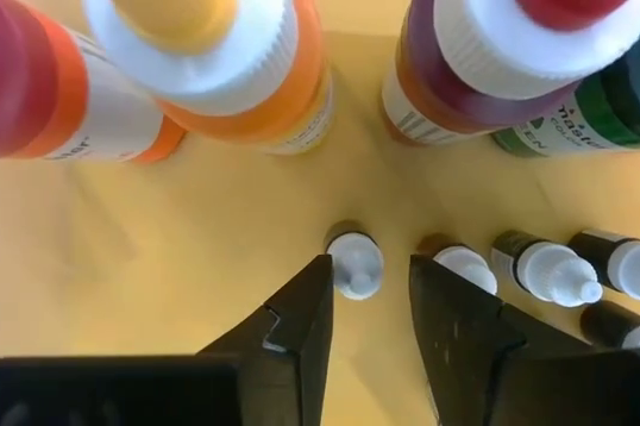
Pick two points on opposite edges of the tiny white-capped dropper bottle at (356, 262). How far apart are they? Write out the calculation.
Physical span ~ 2.3 cm
Edge pixels: (349, 232), (365, 299)
Span in pixels = sqrt((365 - 349)**2 + (299 - 232)**2) = 69 px
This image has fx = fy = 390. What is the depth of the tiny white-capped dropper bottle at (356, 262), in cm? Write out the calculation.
Depth = focal length * physical span / span in pixels = 390 * 2.3 / 69 = 13.0 cm
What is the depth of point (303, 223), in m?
0.150
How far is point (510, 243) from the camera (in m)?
0.137
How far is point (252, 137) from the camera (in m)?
0.076
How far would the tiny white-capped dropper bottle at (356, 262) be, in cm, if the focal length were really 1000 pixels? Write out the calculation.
Depth = focal length * physical span / span in pixels = 1000 * 2.3 / 69 = 33.3 cm
